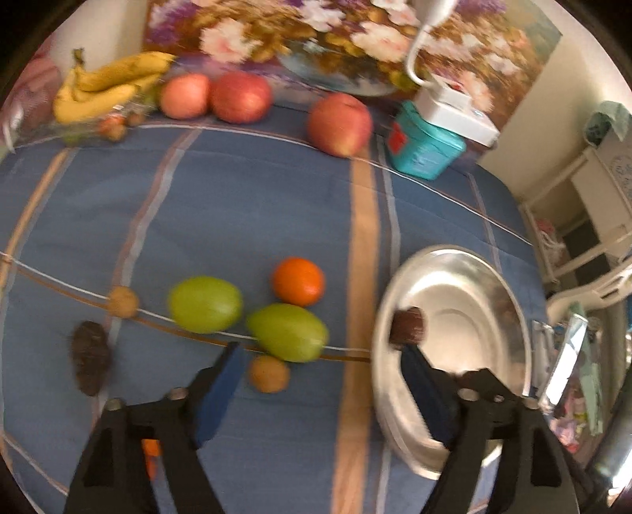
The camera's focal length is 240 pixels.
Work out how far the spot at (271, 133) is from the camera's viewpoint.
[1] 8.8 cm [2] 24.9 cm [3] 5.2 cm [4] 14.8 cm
[2]

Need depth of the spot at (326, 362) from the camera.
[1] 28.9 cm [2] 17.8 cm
[2]

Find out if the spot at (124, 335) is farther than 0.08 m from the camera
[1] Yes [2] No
[1]

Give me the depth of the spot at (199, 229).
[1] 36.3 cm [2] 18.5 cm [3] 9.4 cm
[2]

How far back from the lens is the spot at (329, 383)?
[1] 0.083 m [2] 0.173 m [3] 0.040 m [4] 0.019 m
[2]

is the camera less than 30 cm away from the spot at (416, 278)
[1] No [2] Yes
[2]

